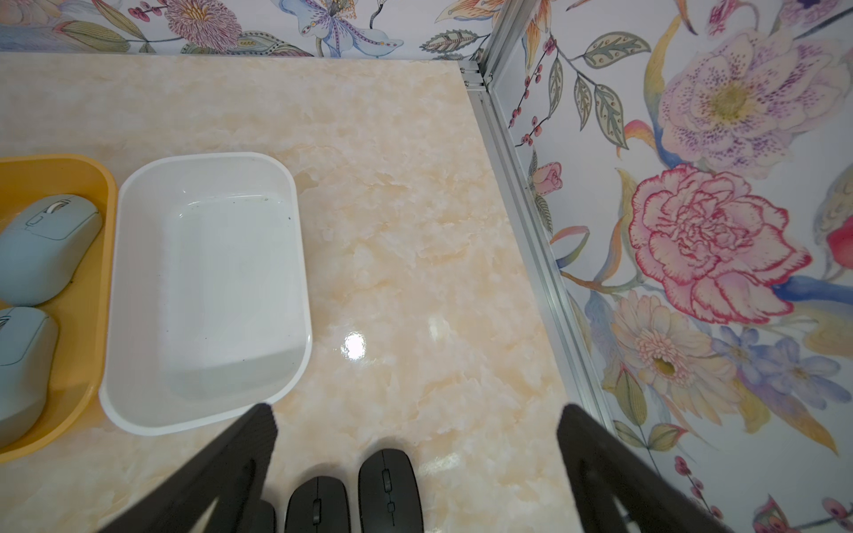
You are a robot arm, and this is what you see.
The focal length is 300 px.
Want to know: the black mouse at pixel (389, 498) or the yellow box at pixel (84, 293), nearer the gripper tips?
the black mouse
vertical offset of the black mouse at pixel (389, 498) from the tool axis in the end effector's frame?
down by 228 mm
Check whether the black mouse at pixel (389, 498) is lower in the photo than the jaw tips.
yes
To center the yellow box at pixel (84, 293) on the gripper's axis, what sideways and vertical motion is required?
left by 345 mm, down by 82 mm
